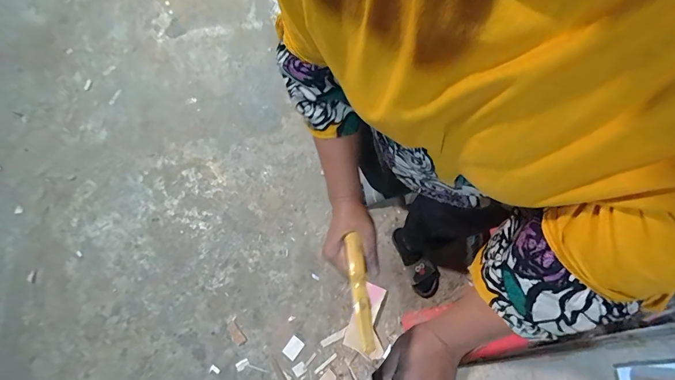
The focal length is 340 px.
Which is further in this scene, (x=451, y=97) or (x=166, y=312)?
(x=166, y=312)

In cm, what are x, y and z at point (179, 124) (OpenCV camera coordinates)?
(-63.5, -26.6, 138.2)

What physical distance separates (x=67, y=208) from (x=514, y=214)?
1.508 meters

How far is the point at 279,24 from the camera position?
1.389 feet

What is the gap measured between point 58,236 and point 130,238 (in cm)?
26.9

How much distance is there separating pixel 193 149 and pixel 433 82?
1284 mm

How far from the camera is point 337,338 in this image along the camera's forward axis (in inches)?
44.66

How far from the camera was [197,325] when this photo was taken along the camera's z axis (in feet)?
3.791

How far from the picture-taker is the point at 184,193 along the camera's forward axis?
130.0 cm

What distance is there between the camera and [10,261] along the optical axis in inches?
48.23

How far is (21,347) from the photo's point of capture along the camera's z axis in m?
1.140

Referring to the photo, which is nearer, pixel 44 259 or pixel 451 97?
pixel 451 97

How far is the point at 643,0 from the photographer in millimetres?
150

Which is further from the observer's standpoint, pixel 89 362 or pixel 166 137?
pixel 166 137

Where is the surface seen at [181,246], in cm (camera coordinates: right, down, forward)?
(-56.5, 20.4, 124.2)

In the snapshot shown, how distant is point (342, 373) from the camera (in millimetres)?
1095

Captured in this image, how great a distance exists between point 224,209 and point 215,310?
356 millimetres

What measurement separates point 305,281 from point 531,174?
102.3 centimetres

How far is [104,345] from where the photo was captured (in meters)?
1.134

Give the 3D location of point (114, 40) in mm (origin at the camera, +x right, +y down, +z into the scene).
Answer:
(-976, -655, 1502)

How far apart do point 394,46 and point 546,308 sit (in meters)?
0.272

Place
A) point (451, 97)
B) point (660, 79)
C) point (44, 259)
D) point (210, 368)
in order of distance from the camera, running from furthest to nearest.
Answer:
1. point (44, 259)
2. point (210, 368)
3. point (451, 97)
4. point (660, 79)

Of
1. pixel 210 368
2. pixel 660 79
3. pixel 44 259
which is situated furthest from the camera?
pixel 44 259
